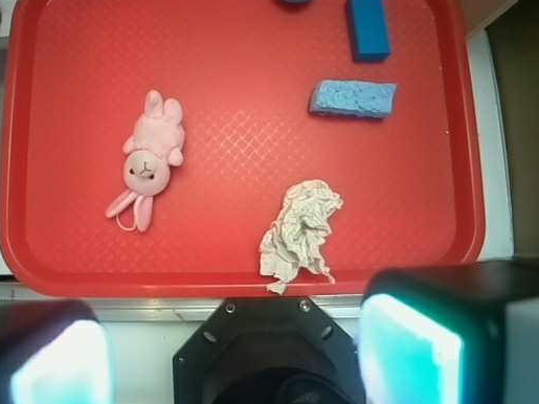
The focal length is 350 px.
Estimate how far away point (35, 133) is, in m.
0.300
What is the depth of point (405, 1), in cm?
31.4
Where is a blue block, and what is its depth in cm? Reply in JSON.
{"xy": [368, 27], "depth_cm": 29.6}
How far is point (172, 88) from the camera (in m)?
0.304
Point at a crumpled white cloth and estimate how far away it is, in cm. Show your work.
Pixel: (301, 230)
Opposite edges: (295, 278), (306, 181)
Apparent size = √((306 − 295)² + (278 − 181)²) = 98 px
True size ≈ 7.9 cm
Depth = focal length × true size / apparent size = 350 × 7.9 / 98 = 28.2 cm
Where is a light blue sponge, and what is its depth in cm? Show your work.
Pixel: (354, 98)
Opposite edges: (312, 95), (392, 102)
Apparent size = √((392 − 312)² + (102 − 95)²) = 80 px
True size ≈ 6.7 cm
Depth = focal length × true size / apparent size = 350 × 6.7 / 80 = 29.3 cm
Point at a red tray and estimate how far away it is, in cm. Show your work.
Pixel: (25, 246)
Opposite edges: (1, 130), (474, 121)
Apparent size = √((474 − 1)² + (130 − 121)²) = 473 px
True size ≈ 41.3 cm
Depth = focal length × true size / apparent size = 350 × 41.3 / 473 = 30.6 cm
